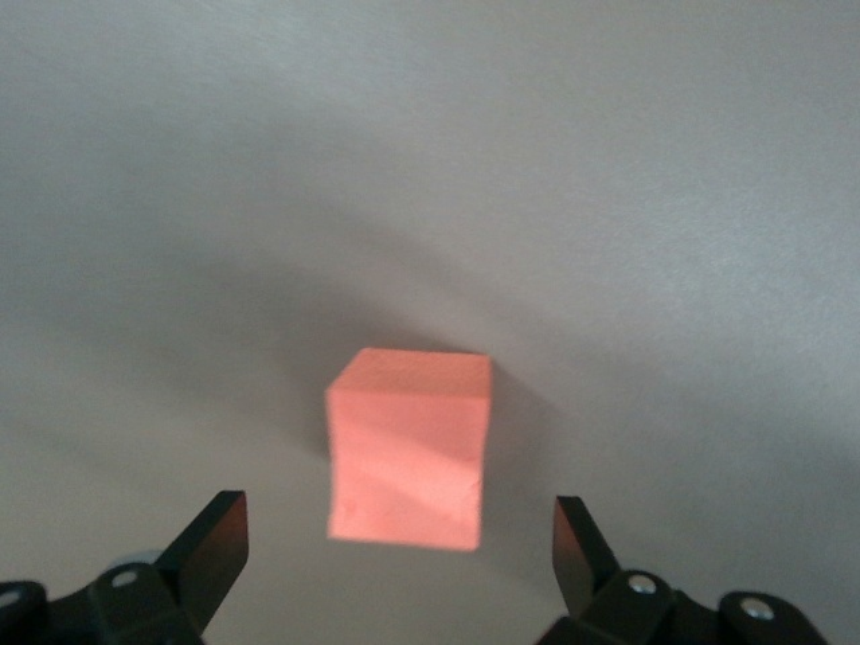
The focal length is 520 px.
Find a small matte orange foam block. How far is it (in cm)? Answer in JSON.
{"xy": [407, 410], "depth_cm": 18.9}
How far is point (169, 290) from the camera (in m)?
0.25
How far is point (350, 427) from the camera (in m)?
0.19
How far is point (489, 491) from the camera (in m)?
0.25
